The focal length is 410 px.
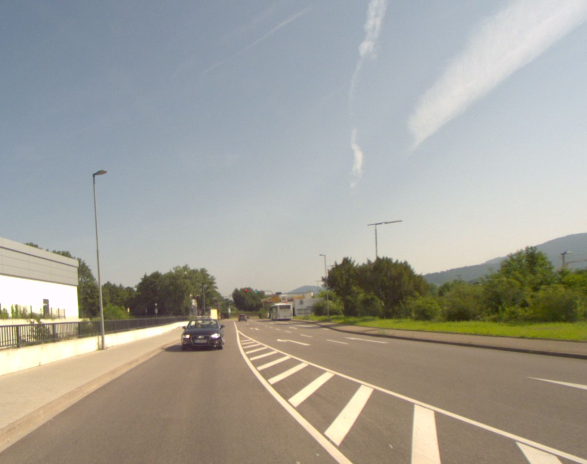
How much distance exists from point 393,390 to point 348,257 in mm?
48030

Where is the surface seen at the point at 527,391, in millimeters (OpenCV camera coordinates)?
(4353, 3122, 8875)

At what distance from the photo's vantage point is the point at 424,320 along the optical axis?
3209 cm

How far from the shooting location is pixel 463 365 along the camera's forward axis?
41.9 ft

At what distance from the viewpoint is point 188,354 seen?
16122 mm

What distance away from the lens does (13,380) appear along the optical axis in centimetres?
899

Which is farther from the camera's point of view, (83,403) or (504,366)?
(504,366)

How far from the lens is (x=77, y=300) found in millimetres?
42899

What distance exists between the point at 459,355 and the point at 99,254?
14626 mm

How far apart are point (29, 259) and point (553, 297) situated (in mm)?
37142

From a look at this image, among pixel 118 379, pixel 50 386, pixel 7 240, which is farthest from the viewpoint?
pixel 7 240

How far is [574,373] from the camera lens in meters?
11.2

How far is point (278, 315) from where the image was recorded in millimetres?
74556

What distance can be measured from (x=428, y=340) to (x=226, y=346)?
30.6 ft

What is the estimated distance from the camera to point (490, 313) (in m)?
28.0

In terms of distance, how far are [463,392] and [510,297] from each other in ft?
65.2

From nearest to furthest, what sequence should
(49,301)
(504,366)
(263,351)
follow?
(504,366)
(263,351)
(49,301)

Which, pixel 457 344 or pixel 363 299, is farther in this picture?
pixel 363 299

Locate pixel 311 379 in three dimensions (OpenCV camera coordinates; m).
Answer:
(0.42, 3.58, 10.10)

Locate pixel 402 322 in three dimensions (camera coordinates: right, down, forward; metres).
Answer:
(7.35, 6.53, 31.57)

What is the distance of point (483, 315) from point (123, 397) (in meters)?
24.9

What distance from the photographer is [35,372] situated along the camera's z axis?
10545mm

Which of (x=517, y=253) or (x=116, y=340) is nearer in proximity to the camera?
(x=116, y=340)
